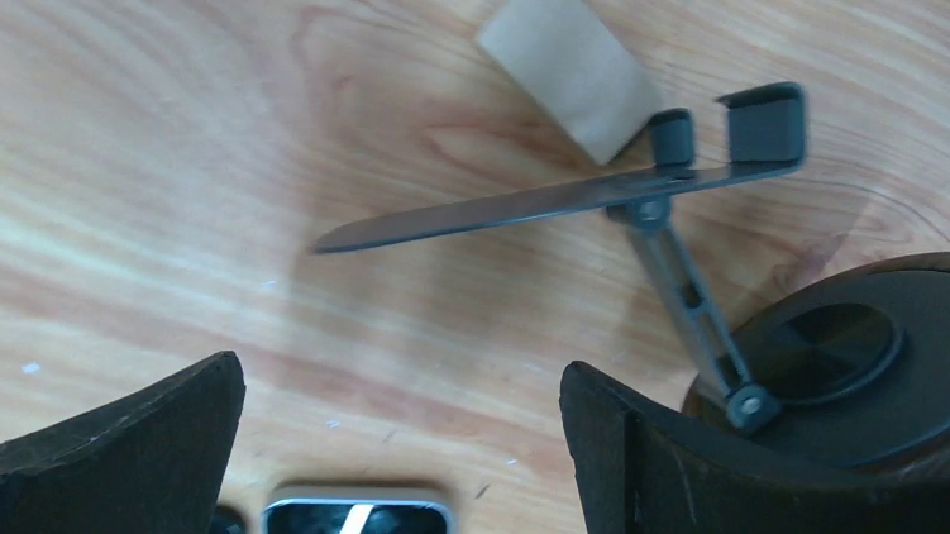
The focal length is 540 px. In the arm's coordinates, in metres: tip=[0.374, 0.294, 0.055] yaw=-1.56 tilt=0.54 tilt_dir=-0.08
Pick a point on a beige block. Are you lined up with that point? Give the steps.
Beige block: at (573, 68)
Spot straight below the gripper: (398, 319)
Gap right in the image ≈ 0.049 m
Gap up in the image ≈ 0.076 m
Image right, in the arm's axes = (cos(yaw), sin(yaw)) = (cos(-1.56), sin(-1.56)) = (0.011, -1.000)
Image up, in the arm's axes = (-sin(yaw), cos(yaw)) = (1.000, 0.011)
Move = gap right × image right + gap up × image up = 0.049 × (0.011, -1.000) + 0.076 × (1.000, 0.011) = (0.077, -0.048) m
Target = tip + move = (0.374, 0.294) + (0.077, -0.048) = (0.451, 0.246) m
Distance to move = √(0.077² + (-0.048)²) = 0.091 m
Lined up (within 0.02 m)? 0.091 ≥ 0.02, so no
